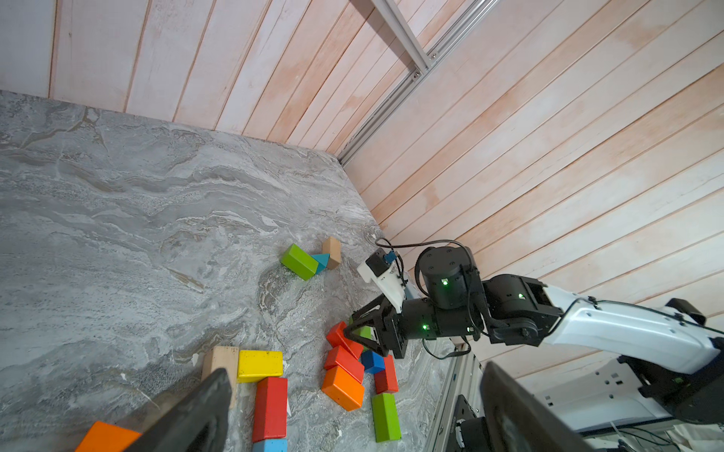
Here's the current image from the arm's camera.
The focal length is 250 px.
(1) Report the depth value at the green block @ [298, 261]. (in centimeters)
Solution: 44.6
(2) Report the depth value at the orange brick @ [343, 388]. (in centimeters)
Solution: 37.4
